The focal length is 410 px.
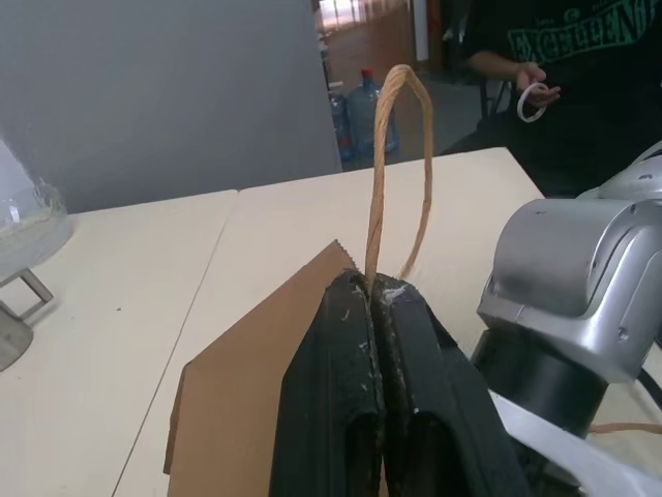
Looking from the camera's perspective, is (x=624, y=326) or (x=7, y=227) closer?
(x=624, y=326)

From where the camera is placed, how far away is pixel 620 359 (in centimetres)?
13.7

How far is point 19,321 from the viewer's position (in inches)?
16.29

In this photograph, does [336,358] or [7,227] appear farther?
[7,227]

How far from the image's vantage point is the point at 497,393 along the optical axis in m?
0.146

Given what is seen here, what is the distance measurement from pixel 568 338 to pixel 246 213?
1.528 ft

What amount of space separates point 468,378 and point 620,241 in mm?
114

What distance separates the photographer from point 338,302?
0.257 feet

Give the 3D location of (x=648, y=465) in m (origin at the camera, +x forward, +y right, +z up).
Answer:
(0.227, 0.181, -0.120)

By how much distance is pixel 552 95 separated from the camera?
36.22 inches

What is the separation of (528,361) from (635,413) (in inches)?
6.55

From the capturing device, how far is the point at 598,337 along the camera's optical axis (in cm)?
13.5

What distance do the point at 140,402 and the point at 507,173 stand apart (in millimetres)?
470

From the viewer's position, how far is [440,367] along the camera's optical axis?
0.064m

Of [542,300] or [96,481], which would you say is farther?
[96,481]

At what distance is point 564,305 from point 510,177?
0.390m

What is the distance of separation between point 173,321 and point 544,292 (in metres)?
0.355

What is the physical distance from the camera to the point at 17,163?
2.262 ft

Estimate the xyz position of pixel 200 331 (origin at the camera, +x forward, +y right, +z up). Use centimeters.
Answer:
(38.8, -12.4, -7.6)

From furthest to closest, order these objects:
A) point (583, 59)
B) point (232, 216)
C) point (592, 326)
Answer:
1. point (583, 59)
2. point (232, 216)
3. point (592, 326)

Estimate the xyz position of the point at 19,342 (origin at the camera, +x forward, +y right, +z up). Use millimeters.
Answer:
(407, -315, -90)

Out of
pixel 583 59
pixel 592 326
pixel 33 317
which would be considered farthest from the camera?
pixel 583 59

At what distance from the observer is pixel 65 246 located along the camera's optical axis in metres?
0.580
